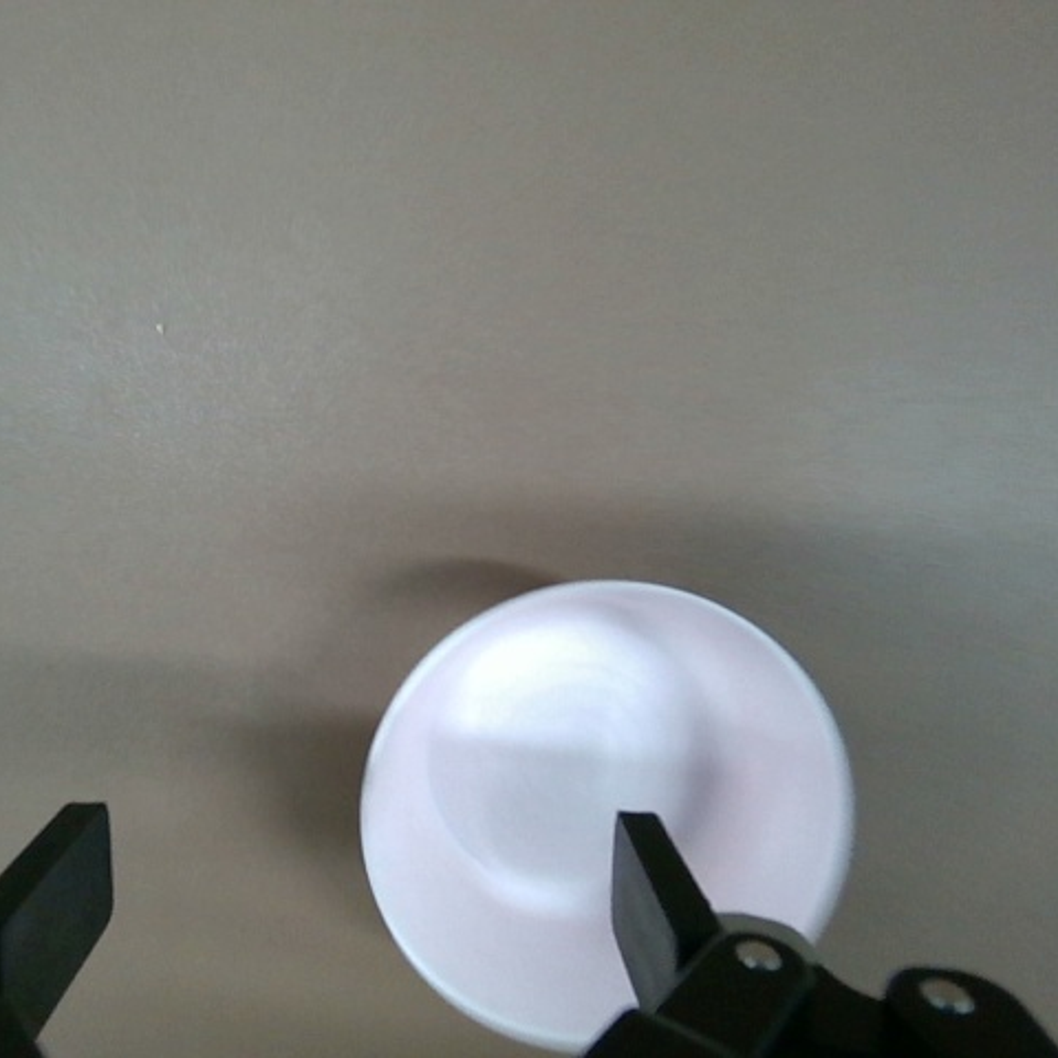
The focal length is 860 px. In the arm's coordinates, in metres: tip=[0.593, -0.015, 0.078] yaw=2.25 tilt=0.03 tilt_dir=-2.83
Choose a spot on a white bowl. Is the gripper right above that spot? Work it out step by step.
White bowl: pixel (589, 699)
Where the gripper would land: (375, 760)
Gap right in the picture ≈ 0.061 m
Gap up in the picture ≈ 0.010 m
Picture right, in the arm's axes = (cos(yaw), sin(yaw)) = (cos(2.25), sin(2.25)) = (-0.628, 0.778)
Picture up, in the arm's axes = (-sin(yaw), cos(yaw)) = (-0.778, -0.628)
Move = gap right · picture right + gap up · picture up = 0.061 · (-0.628, 0.778) + 0.010 · (-0.778, -0.628) = (-0.046, 0.041) m
Target = tip + move = (0.593, -0.015) + (-0.046, 0.041) = (0.547, 0.026) m
Length of the move = √((-0.046)² + 0.041²) = 0.062 m
Lined up (within 0.02 m)? 0.062 ≥ 0.02, so no
